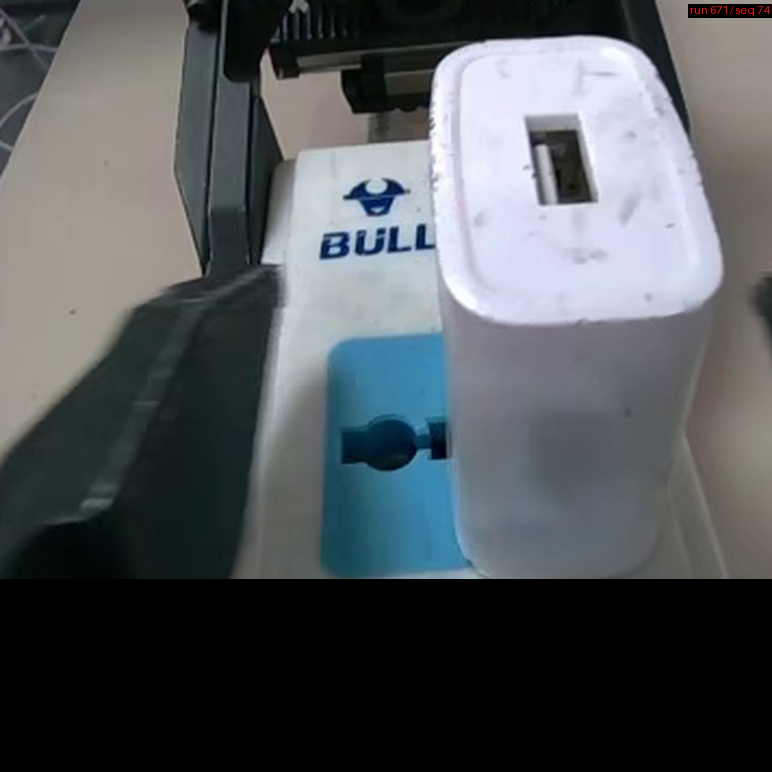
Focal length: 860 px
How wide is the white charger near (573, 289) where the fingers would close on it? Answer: 2.3 cm
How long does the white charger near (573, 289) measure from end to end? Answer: 6.0 cm
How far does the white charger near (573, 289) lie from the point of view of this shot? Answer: 7.4 cm
